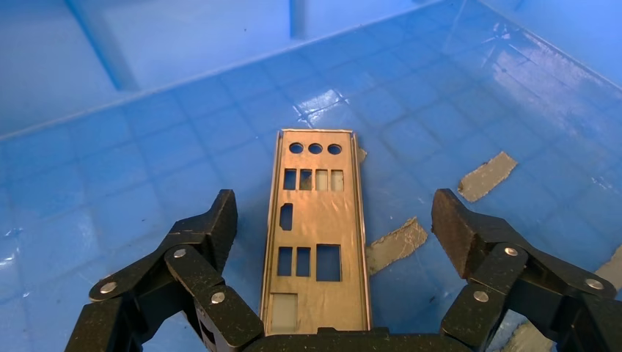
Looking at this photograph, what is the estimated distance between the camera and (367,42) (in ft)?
1.089

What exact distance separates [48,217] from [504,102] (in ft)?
1.203

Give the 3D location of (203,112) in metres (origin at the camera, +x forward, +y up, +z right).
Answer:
(0.266, 0.056, -0.090)

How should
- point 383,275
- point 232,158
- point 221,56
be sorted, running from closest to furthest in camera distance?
point 383,275
point 232,158
point 221,56

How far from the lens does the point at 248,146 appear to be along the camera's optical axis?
0.247m

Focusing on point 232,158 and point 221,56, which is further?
point 221,56

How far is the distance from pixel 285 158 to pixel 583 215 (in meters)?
0.213

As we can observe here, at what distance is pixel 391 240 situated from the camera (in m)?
0.207

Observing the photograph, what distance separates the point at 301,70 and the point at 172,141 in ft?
0.444

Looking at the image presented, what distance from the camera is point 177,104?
0.270 metres

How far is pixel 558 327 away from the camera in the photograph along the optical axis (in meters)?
0.098

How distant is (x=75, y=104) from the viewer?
0.838 feet

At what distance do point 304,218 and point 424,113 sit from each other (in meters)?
0.145

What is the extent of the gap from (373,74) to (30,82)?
0.274 metres

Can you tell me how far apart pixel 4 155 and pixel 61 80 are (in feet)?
0.228

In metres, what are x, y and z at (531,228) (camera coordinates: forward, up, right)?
(0.213, -0.033, 0.148)

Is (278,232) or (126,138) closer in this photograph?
(278,232)

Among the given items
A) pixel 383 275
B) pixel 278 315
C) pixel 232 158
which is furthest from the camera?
pixel 232 158

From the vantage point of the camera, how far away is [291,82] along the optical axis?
0.292m

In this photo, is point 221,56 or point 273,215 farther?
point 221,56

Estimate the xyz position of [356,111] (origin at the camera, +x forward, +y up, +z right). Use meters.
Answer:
(0.272, 0.058, 0.038)

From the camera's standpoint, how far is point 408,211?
218mm

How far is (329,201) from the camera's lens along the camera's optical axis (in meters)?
0.220
